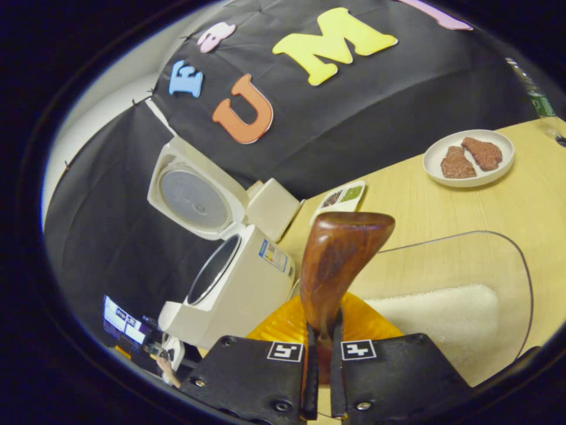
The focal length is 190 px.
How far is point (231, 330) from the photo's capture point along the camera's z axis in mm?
212

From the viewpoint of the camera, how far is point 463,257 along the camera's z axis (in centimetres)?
14.6

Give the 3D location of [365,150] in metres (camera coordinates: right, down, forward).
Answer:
(0.255, -0.229, 0.528)

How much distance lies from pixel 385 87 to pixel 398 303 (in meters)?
0.576

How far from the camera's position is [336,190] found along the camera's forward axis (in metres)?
0.594

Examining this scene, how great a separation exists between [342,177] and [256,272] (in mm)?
504

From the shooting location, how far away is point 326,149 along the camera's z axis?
0.603m

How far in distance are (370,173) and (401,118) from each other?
242mm

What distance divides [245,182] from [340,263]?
78.1 centimetres

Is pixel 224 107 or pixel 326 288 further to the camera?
pixel 224 107

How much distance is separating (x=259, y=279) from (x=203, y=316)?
119mm

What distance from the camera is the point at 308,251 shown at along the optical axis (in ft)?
0.261

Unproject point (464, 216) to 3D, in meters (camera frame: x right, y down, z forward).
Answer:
(0.266, 0.005, 0.183)

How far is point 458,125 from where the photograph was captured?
0.288 meters

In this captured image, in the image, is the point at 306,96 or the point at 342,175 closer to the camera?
the point at 306,96

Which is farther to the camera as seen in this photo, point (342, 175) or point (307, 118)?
point (342, 175)

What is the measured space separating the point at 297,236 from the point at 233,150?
505 millimetres

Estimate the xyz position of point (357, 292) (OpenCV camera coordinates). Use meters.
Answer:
(0.108, 0.139, 0.245)

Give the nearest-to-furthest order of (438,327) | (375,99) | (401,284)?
(438,327) → (401,284) → (375,99)

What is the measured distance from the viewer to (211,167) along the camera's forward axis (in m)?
0.266

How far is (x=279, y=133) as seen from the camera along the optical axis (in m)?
0.652

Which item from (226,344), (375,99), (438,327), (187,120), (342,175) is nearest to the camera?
(226,344)

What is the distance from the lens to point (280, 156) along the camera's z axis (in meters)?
0.707
